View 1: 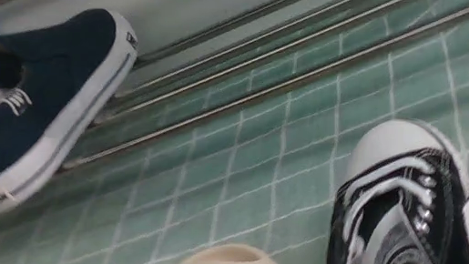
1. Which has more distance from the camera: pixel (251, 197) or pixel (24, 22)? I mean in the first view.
pixel (24, 22)
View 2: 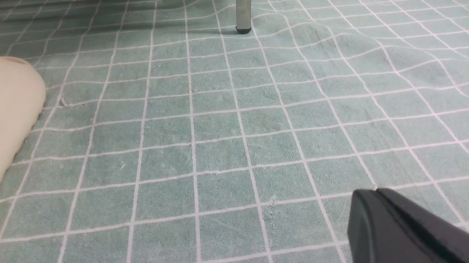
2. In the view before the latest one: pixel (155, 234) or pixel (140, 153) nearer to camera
pixel (155, 234)
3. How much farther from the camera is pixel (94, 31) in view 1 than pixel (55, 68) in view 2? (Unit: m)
0.323 metres
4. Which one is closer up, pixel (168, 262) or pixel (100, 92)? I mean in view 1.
pixel (168, 262)
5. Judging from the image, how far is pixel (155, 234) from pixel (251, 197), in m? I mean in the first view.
0.080 metres
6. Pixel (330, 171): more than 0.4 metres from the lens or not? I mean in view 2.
no
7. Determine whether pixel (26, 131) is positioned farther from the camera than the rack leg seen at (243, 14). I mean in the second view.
no
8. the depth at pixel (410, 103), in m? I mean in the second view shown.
0.350 metres
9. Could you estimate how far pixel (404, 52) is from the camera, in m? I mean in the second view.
0.424 metres
